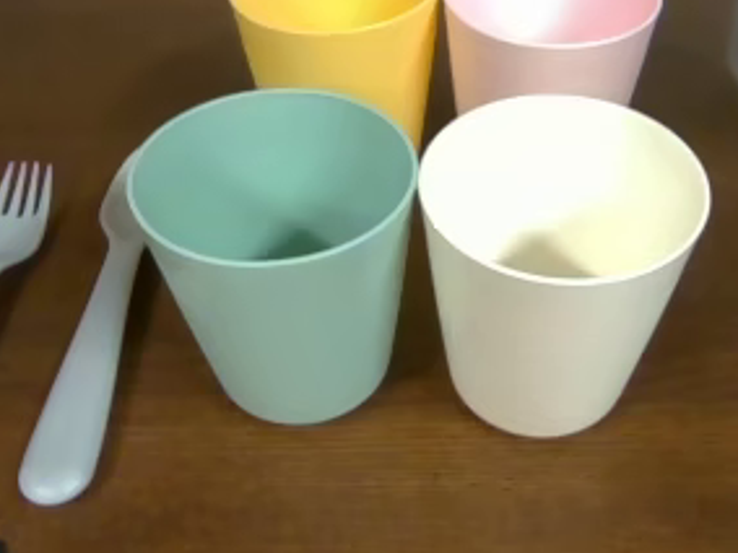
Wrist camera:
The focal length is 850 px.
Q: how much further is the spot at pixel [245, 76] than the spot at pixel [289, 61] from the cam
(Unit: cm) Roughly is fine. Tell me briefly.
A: 13cm.
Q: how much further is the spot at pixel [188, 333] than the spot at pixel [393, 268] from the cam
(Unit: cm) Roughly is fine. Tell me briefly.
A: 7cm.
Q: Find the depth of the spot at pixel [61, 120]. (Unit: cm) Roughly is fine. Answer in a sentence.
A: The depth is 40cm.
